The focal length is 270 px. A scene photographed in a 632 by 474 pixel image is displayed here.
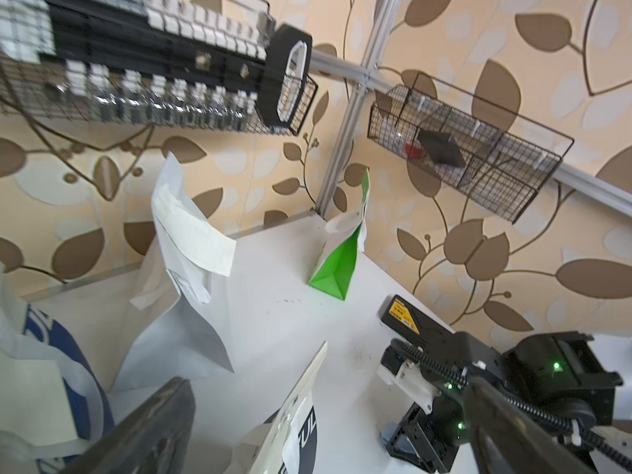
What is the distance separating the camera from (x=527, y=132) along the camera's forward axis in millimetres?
557

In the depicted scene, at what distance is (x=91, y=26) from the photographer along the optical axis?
0.239 m

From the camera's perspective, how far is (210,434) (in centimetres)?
38.2

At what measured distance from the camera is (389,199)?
2.674 feet

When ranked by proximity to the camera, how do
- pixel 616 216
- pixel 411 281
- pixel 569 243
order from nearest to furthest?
pixel 616 216, pixel 569 243, pixel 411 281

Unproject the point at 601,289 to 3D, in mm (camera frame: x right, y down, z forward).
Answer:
(589, 101, 540)

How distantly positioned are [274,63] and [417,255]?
0.615 m

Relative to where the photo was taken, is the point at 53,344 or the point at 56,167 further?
the point at 56,167

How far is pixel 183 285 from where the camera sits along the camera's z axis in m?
0.305

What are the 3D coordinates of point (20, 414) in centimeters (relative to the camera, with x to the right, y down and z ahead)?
(-20.4, 11.5, 19.9)

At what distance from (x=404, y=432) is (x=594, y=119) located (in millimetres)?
620

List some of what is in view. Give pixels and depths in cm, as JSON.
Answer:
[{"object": "navy-and-white bag", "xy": [297, 421], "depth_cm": 24.5}]

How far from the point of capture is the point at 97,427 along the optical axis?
283mm

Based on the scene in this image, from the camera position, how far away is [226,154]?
59.6 cm

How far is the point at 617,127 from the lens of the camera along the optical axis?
471 millimetres

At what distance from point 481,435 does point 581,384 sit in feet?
0.913

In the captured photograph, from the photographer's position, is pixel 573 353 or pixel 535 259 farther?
pixel 535 259

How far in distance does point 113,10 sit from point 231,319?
1.426ft
